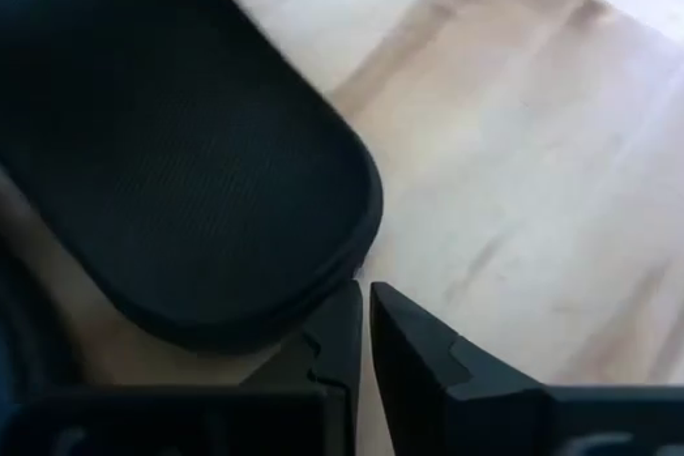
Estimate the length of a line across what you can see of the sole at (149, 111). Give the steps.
Real size ≈ 8.5 cm
Endpoints: (40, 209), (250, 22)
Size in the image = √((250 - 40)² + (209 - 22)²) = 281 px
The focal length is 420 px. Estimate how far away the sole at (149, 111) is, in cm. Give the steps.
Depth = focal length × real size / size in the image = 420 × 8.5 / 281 = 12.7 cm
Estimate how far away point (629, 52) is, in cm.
18.5
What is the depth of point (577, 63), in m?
0.180
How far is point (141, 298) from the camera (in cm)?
10.2
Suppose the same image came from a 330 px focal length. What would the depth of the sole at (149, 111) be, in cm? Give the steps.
Depth = focal length × real size / size in the image = 330 × 8.5 / 281 = 10.0 cm
